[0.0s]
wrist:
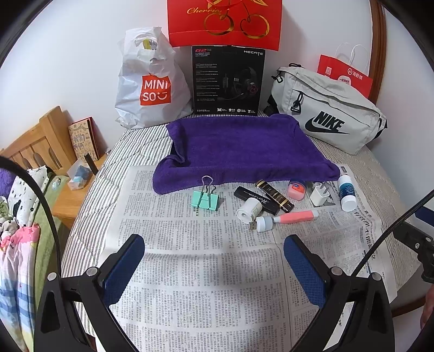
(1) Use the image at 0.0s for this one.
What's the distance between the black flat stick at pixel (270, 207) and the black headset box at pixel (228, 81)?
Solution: 389 mm
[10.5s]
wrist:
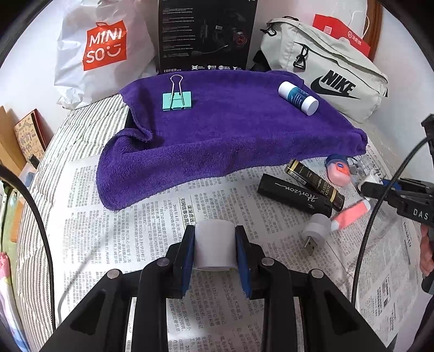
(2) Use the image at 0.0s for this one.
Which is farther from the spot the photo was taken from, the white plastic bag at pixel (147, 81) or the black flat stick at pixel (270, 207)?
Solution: The white plastic bag
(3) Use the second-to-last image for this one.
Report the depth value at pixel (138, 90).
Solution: 366 mm
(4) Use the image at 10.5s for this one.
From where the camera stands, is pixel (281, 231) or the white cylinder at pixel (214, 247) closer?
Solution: The white cylinder at pixel (214, 247)
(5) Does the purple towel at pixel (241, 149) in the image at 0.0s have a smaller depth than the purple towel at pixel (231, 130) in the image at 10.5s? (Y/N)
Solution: N
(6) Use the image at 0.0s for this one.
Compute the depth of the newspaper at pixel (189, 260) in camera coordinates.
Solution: 208 mm
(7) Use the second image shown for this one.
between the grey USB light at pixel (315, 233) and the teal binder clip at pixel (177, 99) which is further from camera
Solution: The teal binder clip
